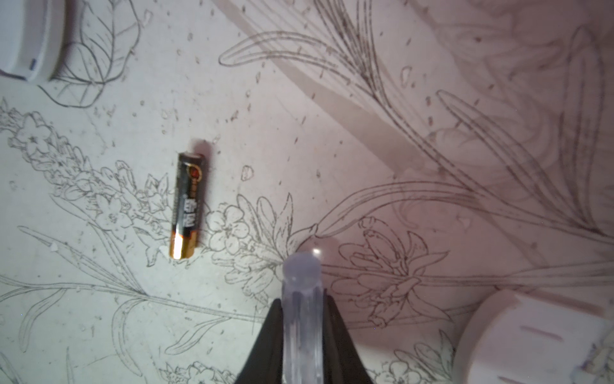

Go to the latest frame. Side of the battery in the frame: left.
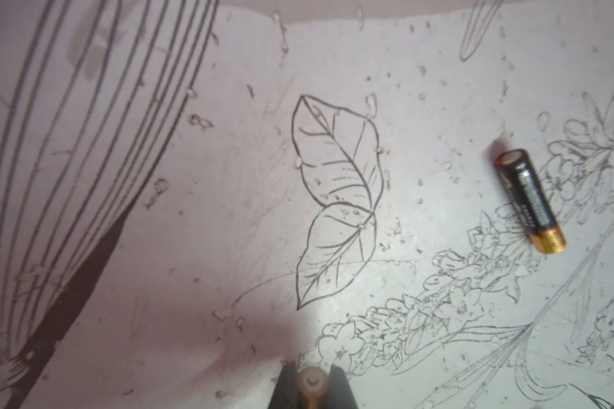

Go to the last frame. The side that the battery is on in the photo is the right.
